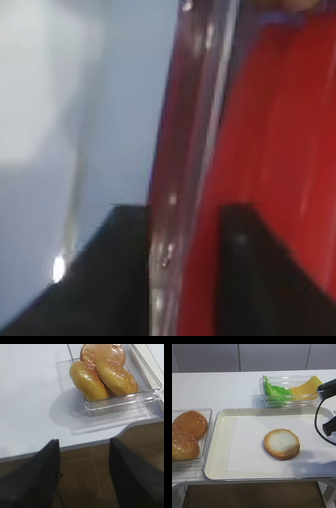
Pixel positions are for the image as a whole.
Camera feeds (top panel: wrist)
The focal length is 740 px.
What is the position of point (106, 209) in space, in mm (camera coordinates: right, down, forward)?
(-15, 10, 184)

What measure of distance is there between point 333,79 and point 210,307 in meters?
0.05

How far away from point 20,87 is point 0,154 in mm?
16

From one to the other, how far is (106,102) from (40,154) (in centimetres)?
2.0

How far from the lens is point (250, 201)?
0.13 metres

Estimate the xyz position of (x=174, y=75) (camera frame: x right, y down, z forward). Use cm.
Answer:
(0.1, -2.2, 17.1)

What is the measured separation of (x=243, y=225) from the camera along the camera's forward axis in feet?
0.36

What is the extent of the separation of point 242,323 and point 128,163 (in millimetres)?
98

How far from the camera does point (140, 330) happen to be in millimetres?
106

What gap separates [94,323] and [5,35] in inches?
3.70

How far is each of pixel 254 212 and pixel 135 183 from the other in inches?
2.81

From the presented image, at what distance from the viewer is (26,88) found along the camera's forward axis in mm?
166

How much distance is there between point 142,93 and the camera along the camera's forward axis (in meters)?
0.17

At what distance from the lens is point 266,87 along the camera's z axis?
0.425 feet

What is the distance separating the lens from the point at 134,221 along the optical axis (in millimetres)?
111

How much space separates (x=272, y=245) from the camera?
10.2cm

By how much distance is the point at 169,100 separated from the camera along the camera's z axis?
0.570 ft

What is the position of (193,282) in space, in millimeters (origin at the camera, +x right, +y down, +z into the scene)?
(4, 19, 125)
